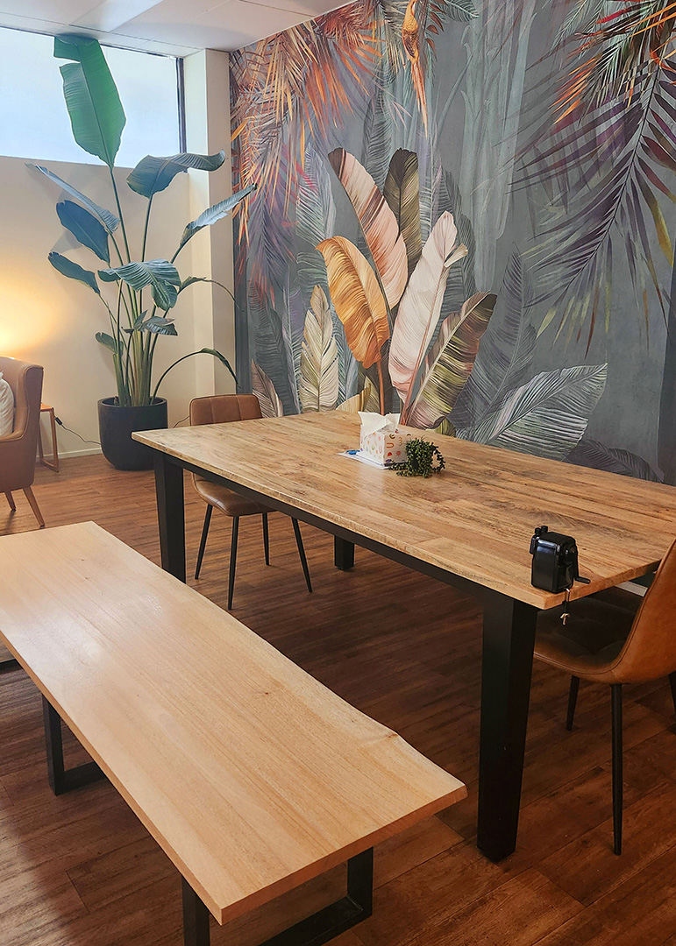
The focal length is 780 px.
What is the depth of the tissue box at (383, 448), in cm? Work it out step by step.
Edges: (363, 438), (411, 438)
Actual size ≈ 16.3 cm
Size in the image = 411 - 363 = 48 px
Distance from the camera = focal length * actual size / size in the image = 780 * 16.3 / 48 = 264.9 cm
